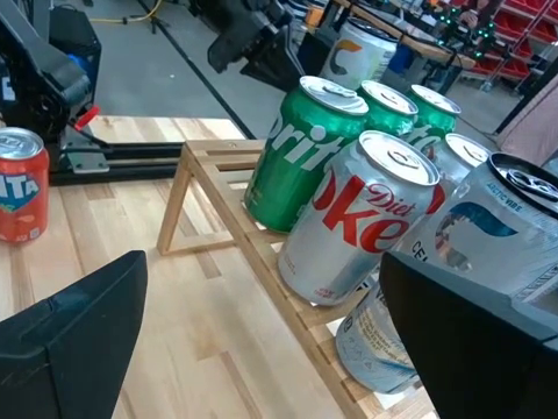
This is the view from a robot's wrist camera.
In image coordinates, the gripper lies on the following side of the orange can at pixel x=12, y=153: right.
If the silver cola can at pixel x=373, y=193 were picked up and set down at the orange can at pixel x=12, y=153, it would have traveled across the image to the left.
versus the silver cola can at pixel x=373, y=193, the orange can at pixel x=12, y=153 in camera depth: farther
